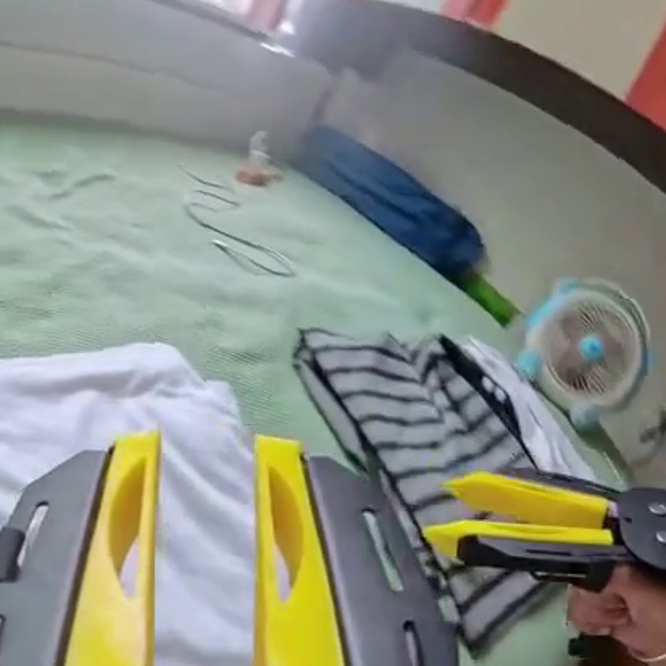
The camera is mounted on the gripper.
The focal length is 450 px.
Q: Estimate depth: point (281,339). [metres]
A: 0.68 m
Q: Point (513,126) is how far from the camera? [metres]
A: 1.64 m
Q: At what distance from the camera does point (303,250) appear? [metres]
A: 1.09 m
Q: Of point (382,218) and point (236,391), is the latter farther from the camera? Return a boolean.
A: false
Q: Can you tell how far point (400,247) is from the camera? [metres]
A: 1.62 m
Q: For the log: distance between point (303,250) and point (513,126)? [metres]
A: 1.11 m
